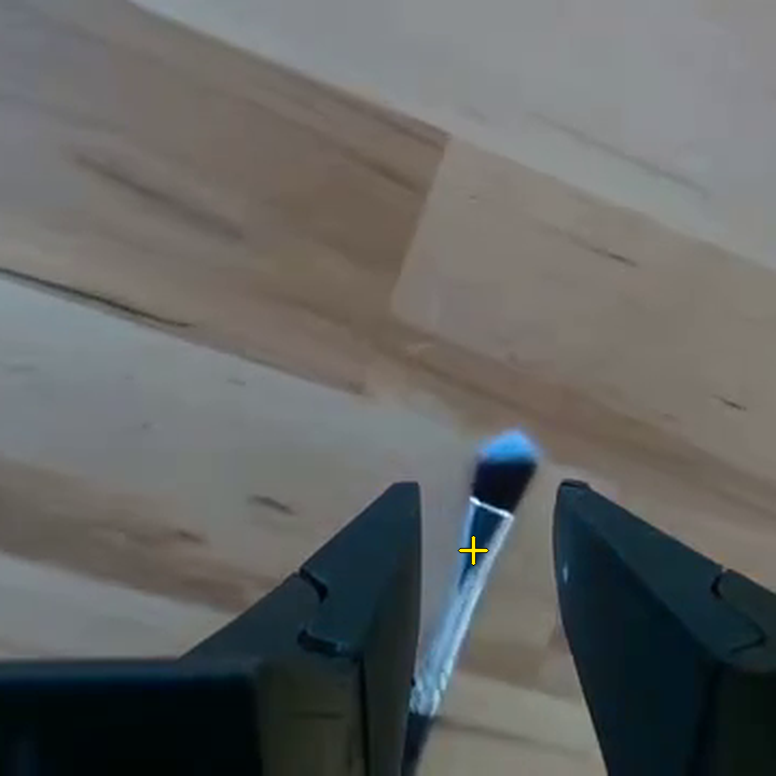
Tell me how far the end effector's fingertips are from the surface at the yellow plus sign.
0.9 in.

